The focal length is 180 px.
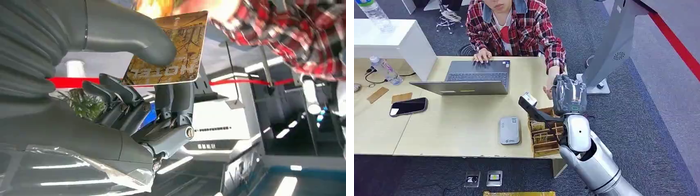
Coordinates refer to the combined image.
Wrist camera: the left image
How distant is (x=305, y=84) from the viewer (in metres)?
1.50

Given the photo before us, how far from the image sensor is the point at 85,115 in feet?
8.76

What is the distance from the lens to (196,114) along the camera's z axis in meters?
5.22

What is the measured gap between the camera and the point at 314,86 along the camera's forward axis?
1.48 meters

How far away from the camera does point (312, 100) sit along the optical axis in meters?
1.48
